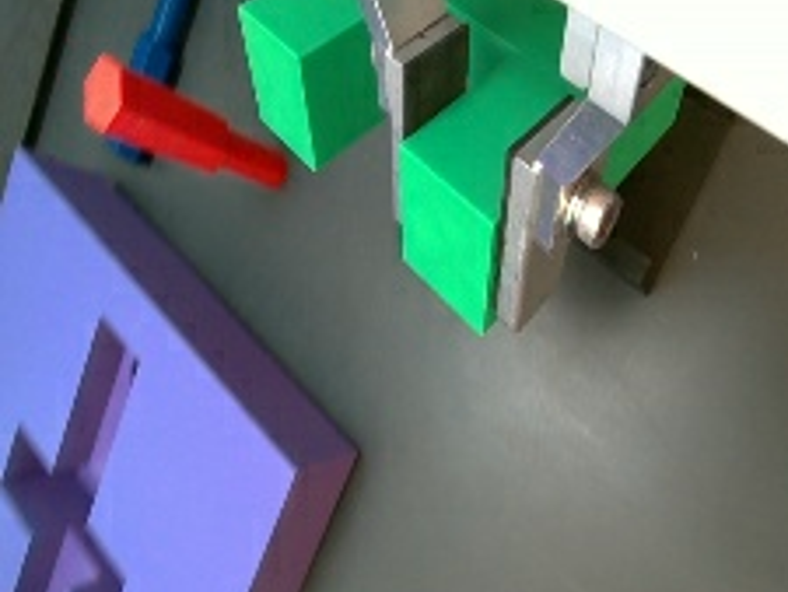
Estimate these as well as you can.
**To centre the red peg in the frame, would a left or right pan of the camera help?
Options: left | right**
left

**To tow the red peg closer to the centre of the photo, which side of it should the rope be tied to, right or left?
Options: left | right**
right

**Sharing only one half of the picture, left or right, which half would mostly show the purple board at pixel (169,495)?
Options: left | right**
left

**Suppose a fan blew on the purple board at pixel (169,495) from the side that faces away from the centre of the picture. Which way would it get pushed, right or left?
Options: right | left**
right

